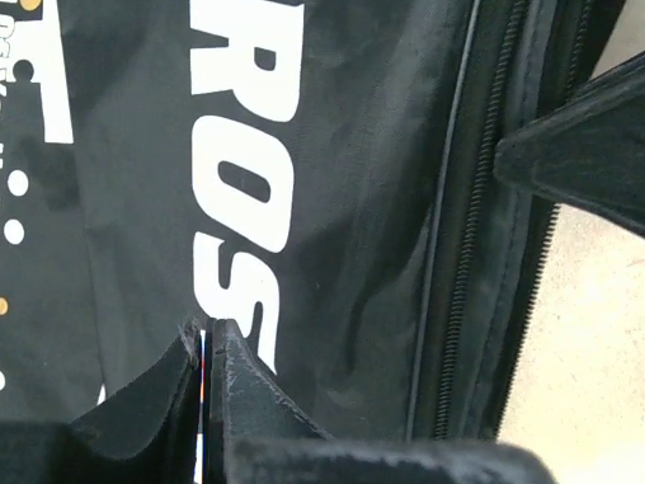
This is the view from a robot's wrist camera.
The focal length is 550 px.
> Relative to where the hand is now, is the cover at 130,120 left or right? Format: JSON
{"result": "left"}
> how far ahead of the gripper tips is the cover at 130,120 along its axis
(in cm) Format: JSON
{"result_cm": 11.8}
